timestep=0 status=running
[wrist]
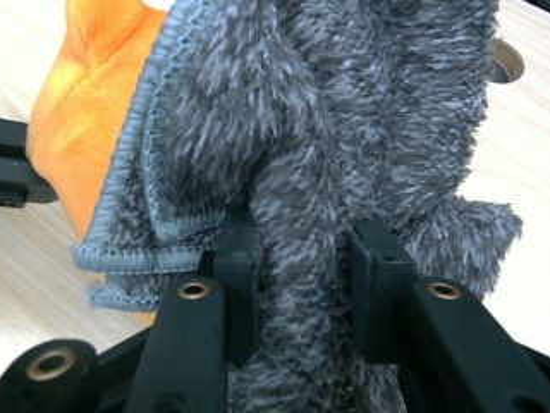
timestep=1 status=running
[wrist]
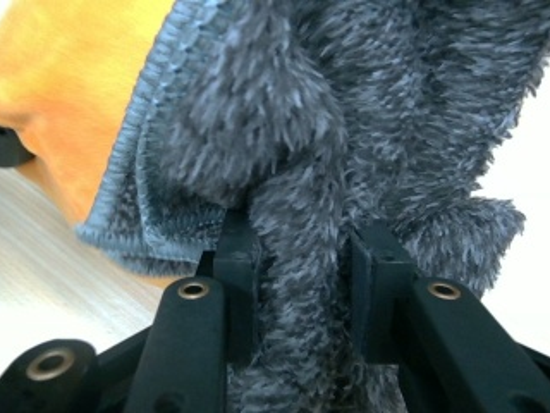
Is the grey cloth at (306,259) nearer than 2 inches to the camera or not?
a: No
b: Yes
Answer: a
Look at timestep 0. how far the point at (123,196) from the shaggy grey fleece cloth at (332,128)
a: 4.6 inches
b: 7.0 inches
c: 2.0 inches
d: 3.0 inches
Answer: c
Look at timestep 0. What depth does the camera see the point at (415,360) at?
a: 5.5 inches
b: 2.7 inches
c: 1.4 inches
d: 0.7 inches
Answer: b
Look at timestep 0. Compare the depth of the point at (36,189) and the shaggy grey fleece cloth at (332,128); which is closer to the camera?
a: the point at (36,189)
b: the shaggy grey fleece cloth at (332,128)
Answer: b
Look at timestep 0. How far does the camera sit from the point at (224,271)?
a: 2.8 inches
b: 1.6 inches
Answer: a
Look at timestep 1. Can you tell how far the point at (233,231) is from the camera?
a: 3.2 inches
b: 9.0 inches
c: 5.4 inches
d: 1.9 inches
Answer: a
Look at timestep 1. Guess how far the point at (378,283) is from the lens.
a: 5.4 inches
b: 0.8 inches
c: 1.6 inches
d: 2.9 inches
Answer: d
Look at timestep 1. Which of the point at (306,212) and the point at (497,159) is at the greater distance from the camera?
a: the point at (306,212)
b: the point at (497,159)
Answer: b
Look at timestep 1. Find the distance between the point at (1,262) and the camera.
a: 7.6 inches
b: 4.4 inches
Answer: a
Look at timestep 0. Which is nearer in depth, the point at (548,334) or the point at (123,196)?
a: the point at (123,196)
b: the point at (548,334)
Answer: a
